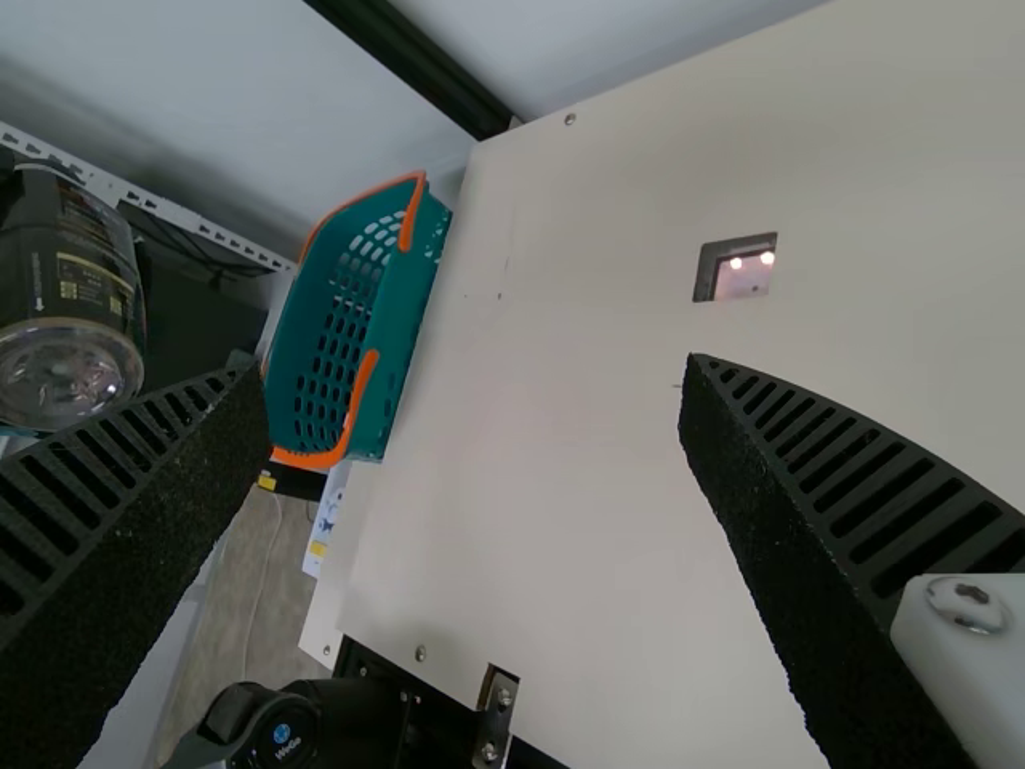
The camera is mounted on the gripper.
1. I'd like to know the width of the small metal-framed square at pixel x=734, y=268. (Unit: inches)
2.3in.
2. Find the real distance, not the image one, between the small metal-framed square at pixel x=734, y=268 and the teal basket at pixel x=343, y=345. (Unit: inches)
24.6in.
